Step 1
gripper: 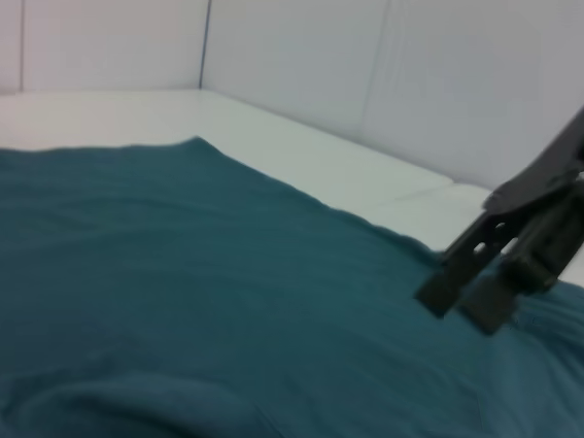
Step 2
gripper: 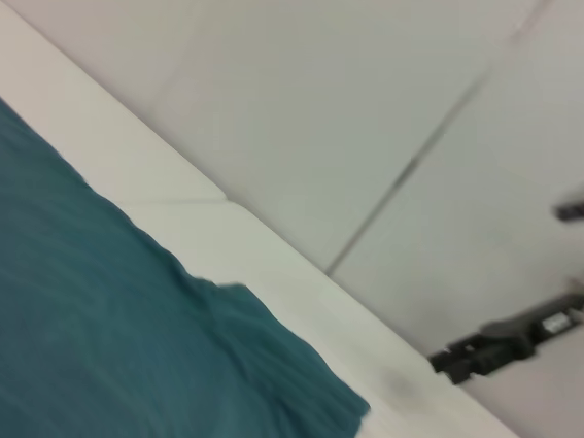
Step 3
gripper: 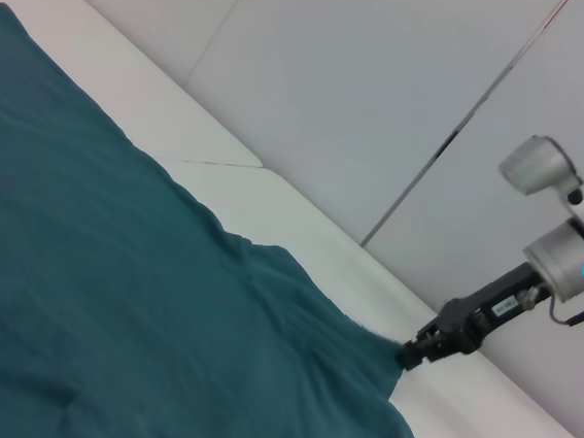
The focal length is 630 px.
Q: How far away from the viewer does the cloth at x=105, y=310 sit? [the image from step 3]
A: The camera is 39.4 centimetres from the cloth at x=105, y=310.
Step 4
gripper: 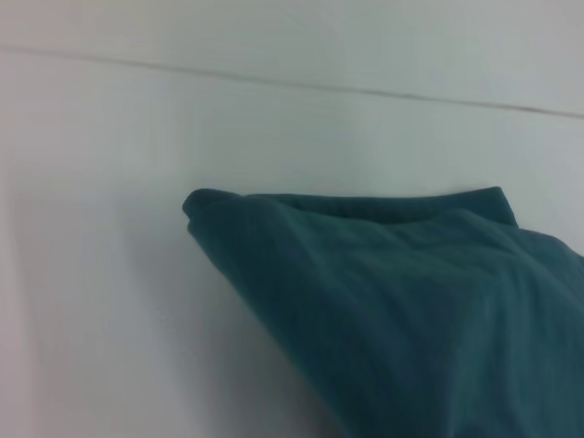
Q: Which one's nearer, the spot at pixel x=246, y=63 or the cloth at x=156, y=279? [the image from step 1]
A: The cloth at x=156, y=279 sits closer.
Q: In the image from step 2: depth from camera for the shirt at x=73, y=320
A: About 43.9 centimetres from the camera.
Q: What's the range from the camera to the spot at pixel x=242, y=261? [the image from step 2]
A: 72.8 centimetres.
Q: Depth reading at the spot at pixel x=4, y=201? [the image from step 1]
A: 59.4 centimetres, roughly.
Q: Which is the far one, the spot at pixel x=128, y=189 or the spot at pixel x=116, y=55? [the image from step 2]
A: It would be the spot at pixel x=116, y=55.
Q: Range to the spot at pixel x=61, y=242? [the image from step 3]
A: Estimated at 42.5 centimetres.
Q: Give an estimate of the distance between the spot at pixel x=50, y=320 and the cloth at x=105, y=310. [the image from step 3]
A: roughly 4.5 centimetres
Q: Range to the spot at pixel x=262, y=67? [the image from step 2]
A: Maybe 89.8 centimetres.
